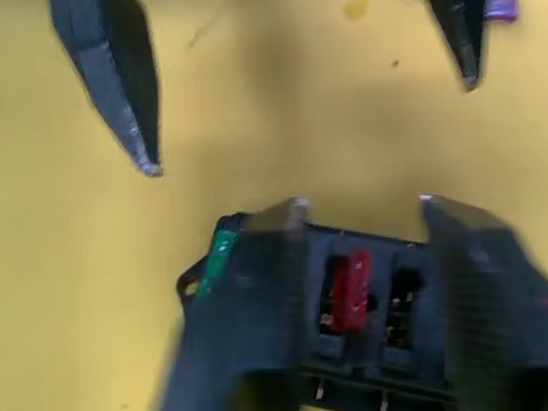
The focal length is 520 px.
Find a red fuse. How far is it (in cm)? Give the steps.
Position in the image: (352, 275)
Edge pixels: (347, 331), (354, 252)
Size in the image = √((354 − 347)² + (331 − 252)²) = 79 px
Real size ≈ 2.0 cm
Distance from the camera = focal length × real size ÷ size in the image = 520 × 2.0 ÷ 79 = 13.2 cm
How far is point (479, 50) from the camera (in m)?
0.115
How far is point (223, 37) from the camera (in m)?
0.200
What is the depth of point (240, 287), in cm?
7.0
